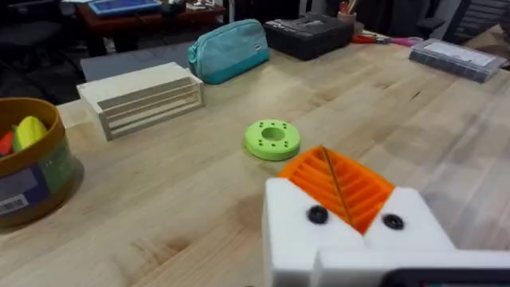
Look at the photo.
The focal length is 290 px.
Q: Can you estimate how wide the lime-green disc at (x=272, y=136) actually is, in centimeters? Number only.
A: 8.4
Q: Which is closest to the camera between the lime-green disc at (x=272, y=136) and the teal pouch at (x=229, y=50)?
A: lime-green disc
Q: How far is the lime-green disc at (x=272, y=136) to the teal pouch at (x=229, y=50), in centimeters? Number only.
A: 26.6
